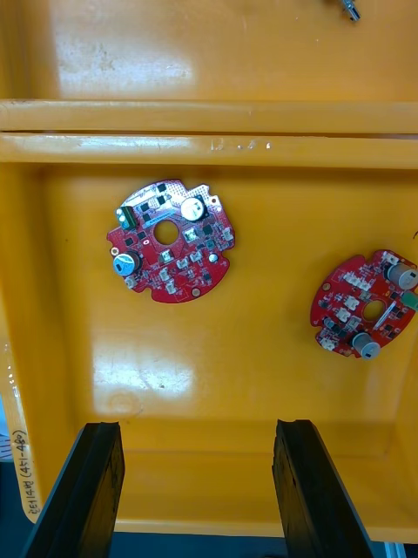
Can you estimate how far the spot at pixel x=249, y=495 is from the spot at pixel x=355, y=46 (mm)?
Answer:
approx 355 mm
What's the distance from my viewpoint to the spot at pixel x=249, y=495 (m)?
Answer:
Looks like 0.297 m.
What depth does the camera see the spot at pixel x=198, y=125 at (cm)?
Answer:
I'd say 17.9 cm.
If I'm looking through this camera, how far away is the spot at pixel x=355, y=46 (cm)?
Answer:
I'd estimate 21.9 cm.
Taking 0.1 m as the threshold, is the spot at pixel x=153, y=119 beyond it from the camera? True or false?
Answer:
True.
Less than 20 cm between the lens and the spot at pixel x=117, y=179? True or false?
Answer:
False.
